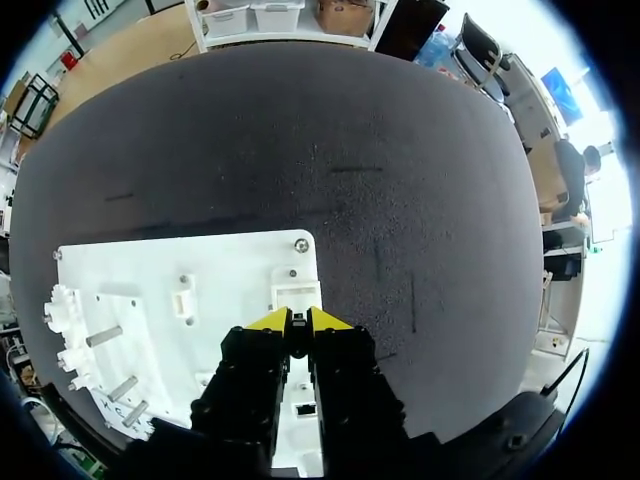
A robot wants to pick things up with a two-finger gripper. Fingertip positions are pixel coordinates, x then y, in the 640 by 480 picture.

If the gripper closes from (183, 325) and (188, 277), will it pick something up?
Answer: Yes

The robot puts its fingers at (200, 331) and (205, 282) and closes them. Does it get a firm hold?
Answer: No

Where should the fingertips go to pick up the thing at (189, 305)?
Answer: [[167, 301], [206, 304]]

